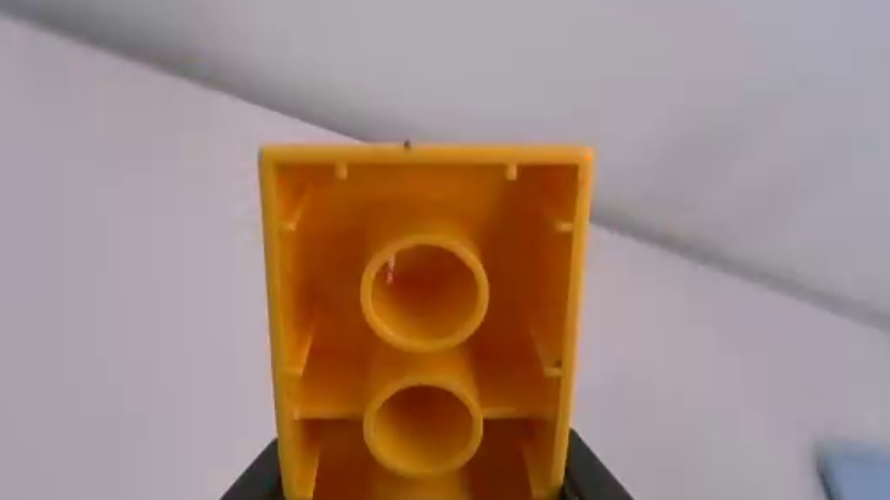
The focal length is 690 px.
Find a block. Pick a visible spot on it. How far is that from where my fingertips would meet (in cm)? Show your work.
Where the fingertips would meet: at (422, 471), depth ≈ 9.5 cm
Block: at (424, 375), depth ≈ 7.1 cm
Forward = object depth − fingertip depth = 7.1 − 9.5 = -2.4 cm
Right of the fingertips ≈ 0.0 cm
Down from the fingertips ≈ -1.9 cm
Straight-line distance = √(forward² + right² + down²) = √((-2.4)² + 0.0² + (-1.9)²) = 3.1 cm
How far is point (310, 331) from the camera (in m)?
0.078
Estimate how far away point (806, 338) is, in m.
0.738
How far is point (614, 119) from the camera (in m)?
0.531
